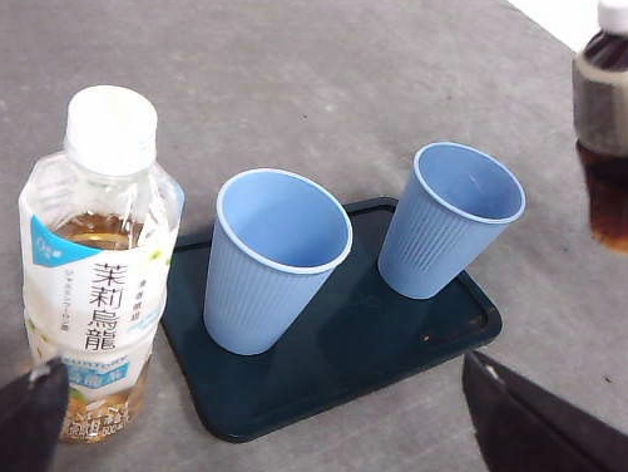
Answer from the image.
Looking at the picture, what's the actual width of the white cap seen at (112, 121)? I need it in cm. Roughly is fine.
Roughly 3 cm.
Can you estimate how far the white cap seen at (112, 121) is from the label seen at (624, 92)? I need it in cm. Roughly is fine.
Roughly 25 cm.
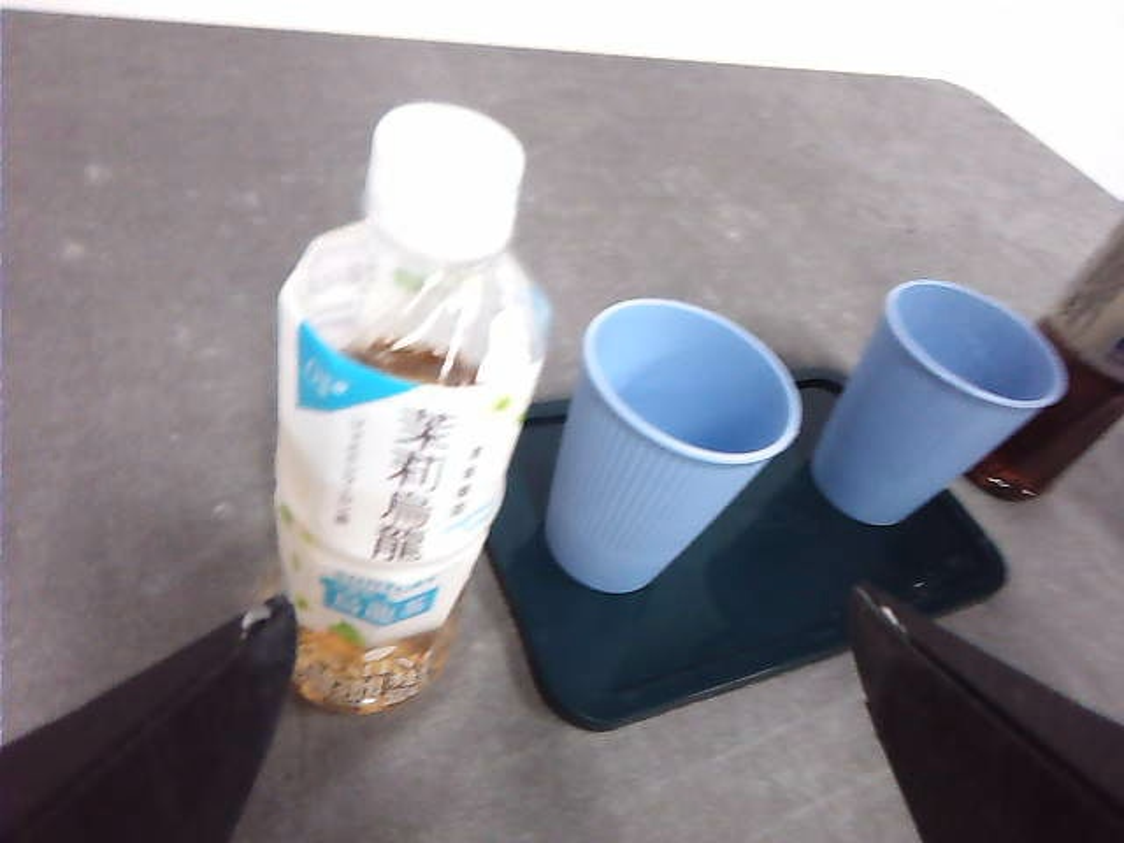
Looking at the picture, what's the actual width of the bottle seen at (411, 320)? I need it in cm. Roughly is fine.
Roughly 6 cm.
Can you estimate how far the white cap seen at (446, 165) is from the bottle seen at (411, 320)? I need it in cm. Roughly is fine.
Roughly 3 cm.
